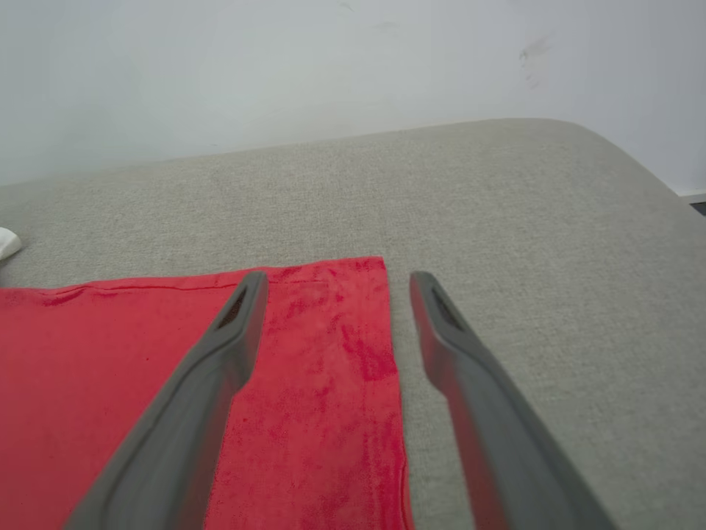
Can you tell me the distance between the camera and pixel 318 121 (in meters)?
0.531

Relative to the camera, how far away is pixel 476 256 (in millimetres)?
242

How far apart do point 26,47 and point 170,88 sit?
0.589 ft

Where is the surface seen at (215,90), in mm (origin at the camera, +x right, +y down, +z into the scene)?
(-191, -241, 484)

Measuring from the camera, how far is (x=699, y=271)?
23.3 centimetres

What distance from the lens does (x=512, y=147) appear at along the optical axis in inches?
13.51

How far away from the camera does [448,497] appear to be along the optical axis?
153mm

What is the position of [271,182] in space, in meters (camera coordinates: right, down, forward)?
(-0.075, -0.075, 0.323)

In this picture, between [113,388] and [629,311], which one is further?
[629,311]

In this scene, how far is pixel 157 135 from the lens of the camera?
517 millimetres

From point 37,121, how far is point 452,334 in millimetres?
659

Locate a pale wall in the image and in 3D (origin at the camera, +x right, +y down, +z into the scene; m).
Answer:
(160, 73), at (-0.257, -0.256, 0.460)

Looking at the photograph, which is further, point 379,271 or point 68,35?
point 68,35

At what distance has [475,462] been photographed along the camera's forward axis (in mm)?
67

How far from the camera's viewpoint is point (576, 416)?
0.173m

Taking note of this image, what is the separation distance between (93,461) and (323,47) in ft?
1.617

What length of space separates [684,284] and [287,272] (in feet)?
0.811
